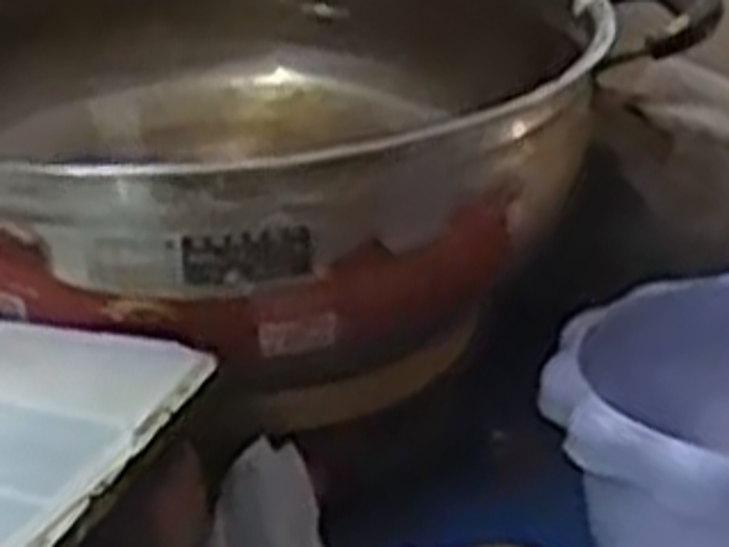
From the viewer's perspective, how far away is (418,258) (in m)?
0.635

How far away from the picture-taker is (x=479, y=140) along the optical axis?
0.628 metres

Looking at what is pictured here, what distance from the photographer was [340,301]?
61.7 cm

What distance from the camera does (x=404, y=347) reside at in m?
0.643

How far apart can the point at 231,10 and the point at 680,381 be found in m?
0.302

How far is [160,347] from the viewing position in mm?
589

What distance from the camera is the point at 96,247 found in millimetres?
588

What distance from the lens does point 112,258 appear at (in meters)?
0.589

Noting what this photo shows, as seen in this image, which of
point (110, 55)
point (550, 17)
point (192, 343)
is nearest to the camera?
point (192, 343)

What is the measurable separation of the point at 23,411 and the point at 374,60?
0.334 m

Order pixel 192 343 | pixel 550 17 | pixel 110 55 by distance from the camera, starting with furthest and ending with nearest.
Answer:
pixel 110 55 → pixel 550 17 → pixel 192 343

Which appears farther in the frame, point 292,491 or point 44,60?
point 44,60

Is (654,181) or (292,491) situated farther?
(654,181)

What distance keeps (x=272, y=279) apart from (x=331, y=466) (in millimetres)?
127

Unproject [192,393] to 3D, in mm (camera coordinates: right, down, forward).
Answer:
(-57, 40, 562)

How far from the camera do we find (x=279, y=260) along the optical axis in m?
0.587

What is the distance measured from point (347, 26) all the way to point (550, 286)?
18.1 cm

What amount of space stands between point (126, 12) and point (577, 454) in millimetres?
416

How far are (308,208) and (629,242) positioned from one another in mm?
306

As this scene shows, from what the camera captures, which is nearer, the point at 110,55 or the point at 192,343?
the point at 192,343

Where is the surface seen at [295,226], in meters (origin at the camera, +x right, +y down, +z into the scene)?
(-0.024, -0.016, 0.585)

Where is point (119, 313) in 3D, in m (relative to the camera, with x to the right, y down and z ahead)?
(-0.087, 0.014, 0.601)

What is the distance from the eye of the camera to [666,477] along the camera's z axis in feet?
1.859
